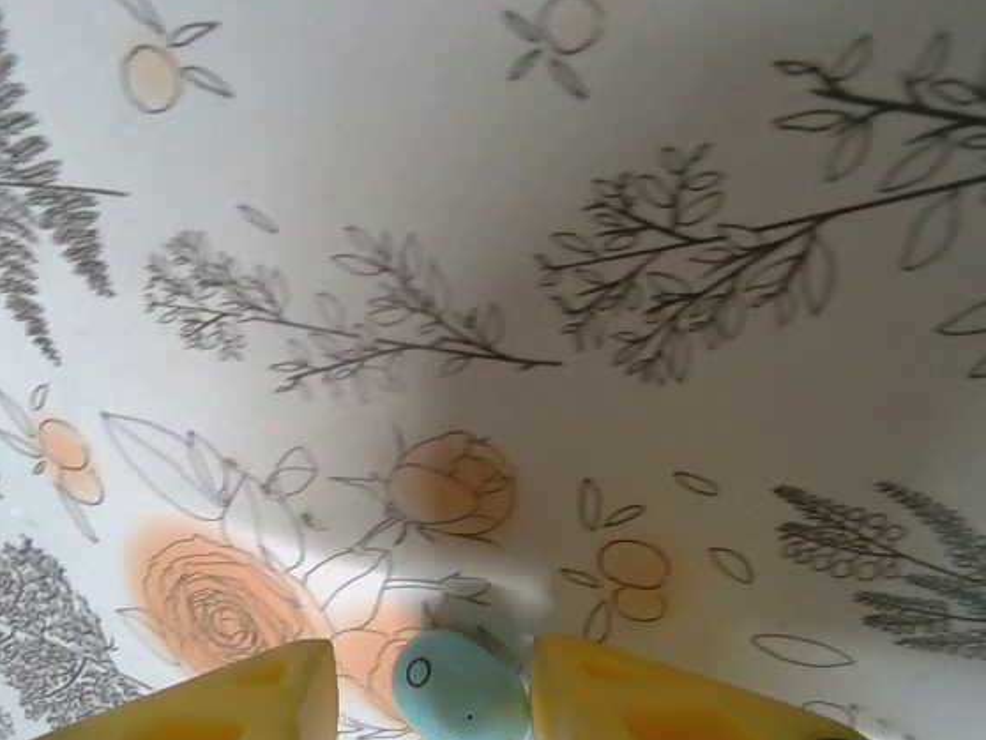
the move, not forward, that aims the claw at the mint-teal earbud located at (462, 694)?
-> 0.4 centimeters to the right, 0.8 centimeters down.
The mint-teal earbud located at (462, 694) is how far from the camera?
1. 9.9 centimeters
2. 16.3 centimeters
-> 1.
